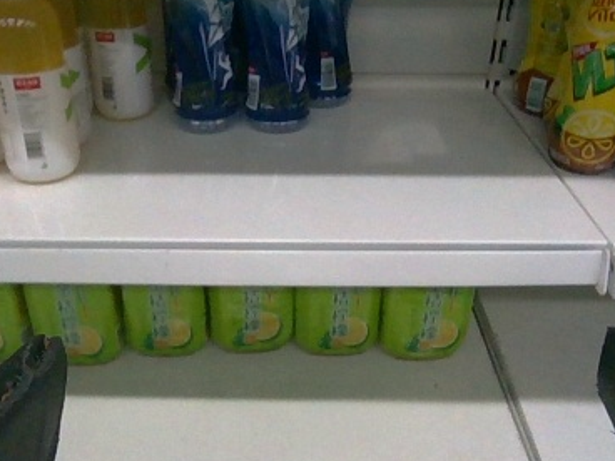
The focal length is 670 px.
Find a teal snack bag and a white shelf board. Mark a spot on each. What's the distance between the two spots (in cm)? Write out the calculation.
Teal snack bag: pixel (82, 314), depth ≈ 72.2 cm
White shelf board: pixel (283, 201), depth ≈ 57.8 cm
Offset across the image ≈ 24.8 cm
Depth offset = 72.2 − 57.8 = 14.4 cm
Distance = √(offset across the image² + depth offset²) = √(24.8² + 14.4²) = 28.7 cm
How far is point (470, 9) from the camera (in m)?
0.767
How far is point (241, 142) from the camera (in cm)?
67.7
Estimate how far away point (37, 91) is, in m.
0.554
